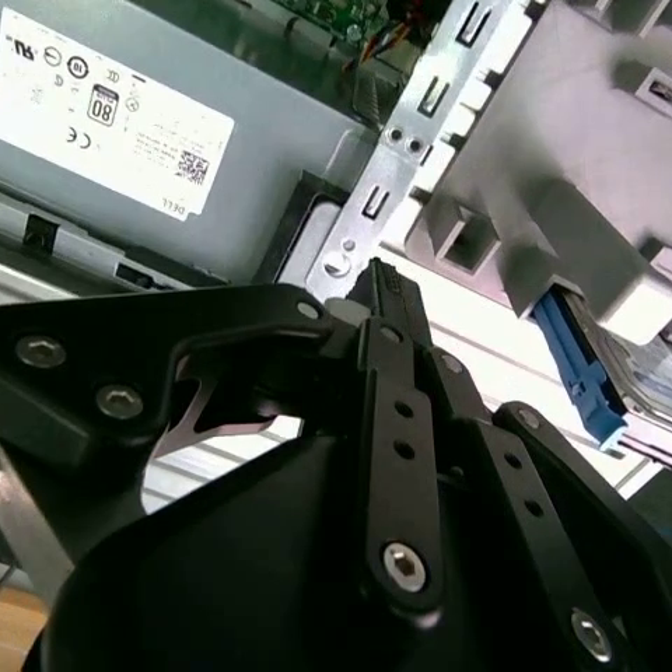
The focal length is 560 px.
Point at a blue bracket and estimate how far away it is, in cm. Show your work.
Location: (585, 377)
Endpoints: (562, 379), (597, 361)
Size in pixels = sqrt((597 - 562)^2 + (379 - 361)^2) = 39 px
Actual size: about 2.0 cm
Distance = focal length * actual size / size in pixels = 560 * 2.0 / 39 = 28.7 cm
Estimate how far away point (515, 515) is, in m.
0.08
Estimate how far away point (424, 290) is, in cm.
39.6
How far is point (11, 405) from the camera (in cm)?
7.0
